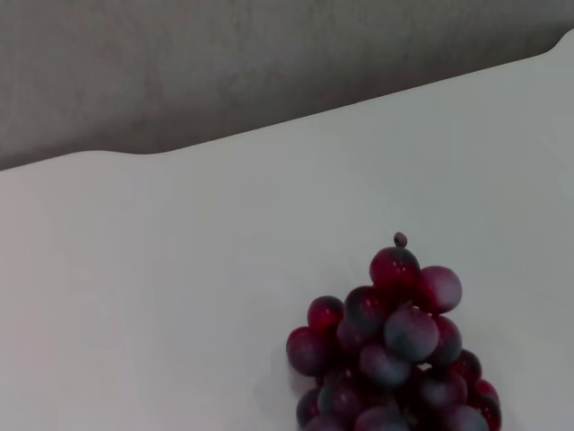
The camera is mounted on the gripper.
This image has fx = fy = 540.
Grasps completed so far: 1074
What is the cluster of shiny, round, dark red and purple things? It is a bunch of grapes, either real or artificial.
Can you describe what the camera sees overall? A bunch of dark red and purple grapes lies on a plain pale surface, partly cut off by the bottom of the photo. Beyond the slanted, wavy edge of that surface is a mottled grey area. The rest of the pale surface is empty.
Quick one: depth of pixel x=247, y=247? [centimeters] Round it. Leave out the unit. 30
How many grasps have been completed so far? 1074 grasps have been completed so far.
